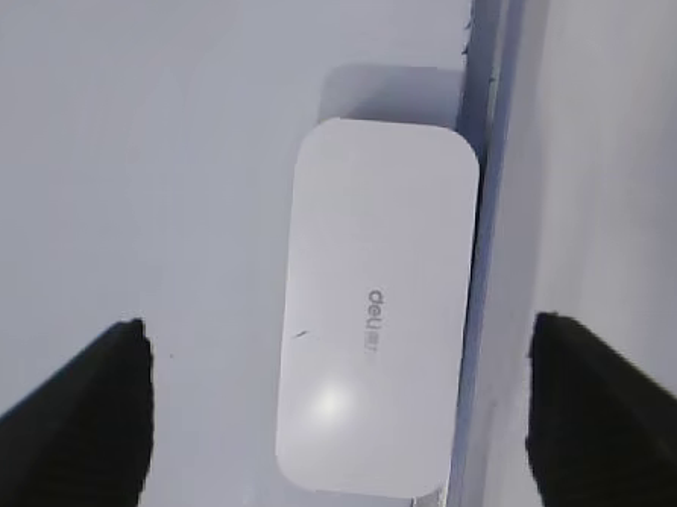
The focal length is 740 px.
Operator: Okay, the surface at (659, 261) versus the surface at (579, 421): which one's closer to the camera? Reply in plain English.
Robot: The surface at (579, 421), it seems.
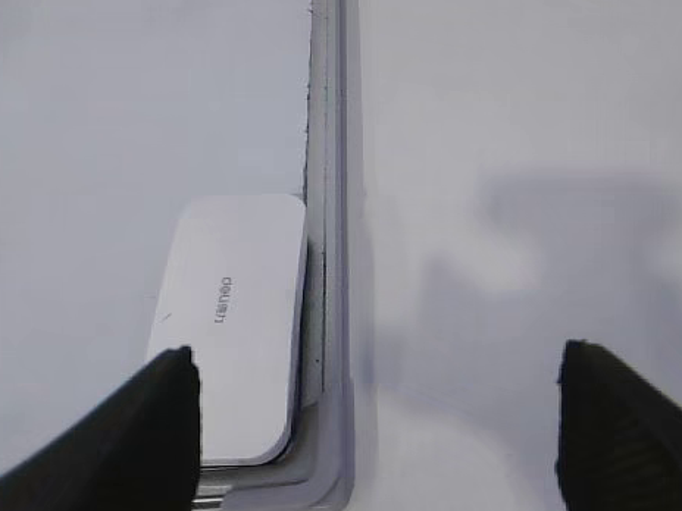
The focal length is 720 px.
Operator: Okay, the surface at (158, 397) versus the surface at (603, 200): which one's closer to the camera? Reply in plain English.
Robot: The surface at (158, 397), it seems.
